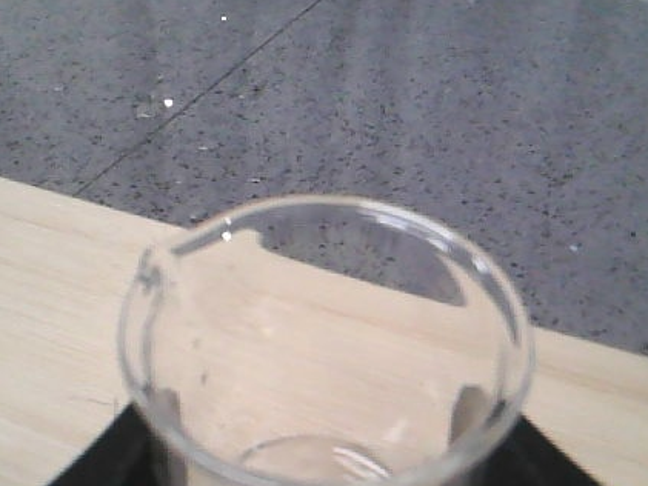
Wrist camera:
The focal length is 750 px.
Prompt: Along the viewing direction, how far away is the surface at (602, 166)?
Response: The surface at (602, 166) lies at roughly 304 mm from the camera.

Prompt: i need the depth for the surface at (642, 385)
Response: The distance between the camera and the surface at (642, 385) comes out to 187 mm.

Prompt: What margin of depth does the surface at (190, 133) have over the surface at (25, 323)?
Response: The depth of the surface at (190, 133) exceeds that of the surface at (25, 323) by 117 mm.

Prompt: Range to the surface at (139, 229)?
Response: The estimated depth of the surface at (139, 229) from the camera is 234 mm.

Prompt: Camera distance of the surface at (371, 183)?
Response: From the viewpoint of this photo, the surface at (371, 183) is 291 mm away.

